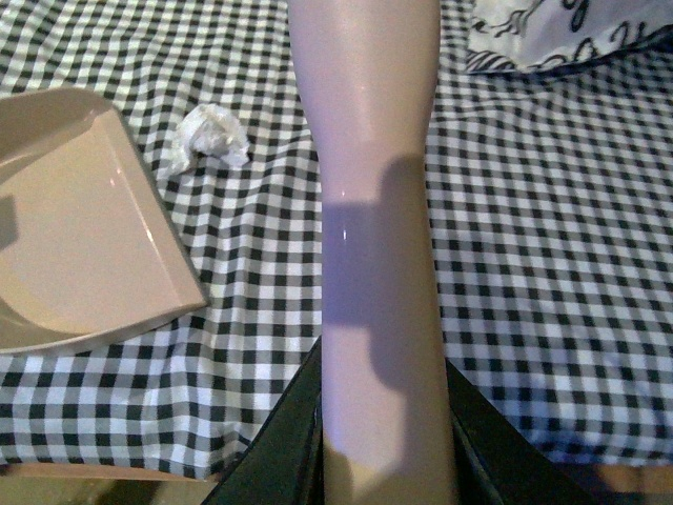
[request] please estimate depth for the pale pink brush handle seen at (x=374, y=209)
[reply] 8.1 cm.
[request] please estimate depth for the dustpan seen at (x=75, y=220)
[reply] 33.1 cm.
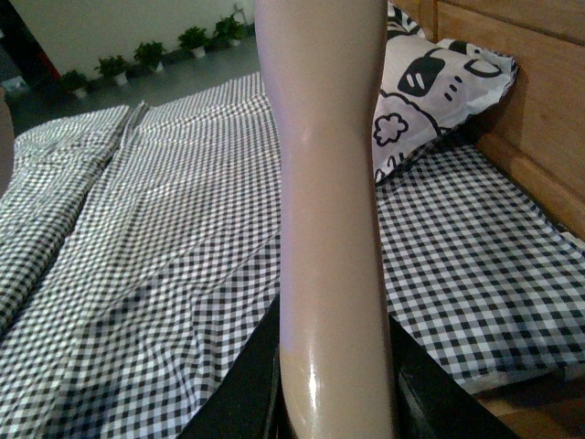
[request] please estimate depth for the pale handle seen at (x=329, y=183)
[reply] 8.6 cm.
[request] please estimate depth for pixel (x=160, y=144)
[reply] 125.5 cm.
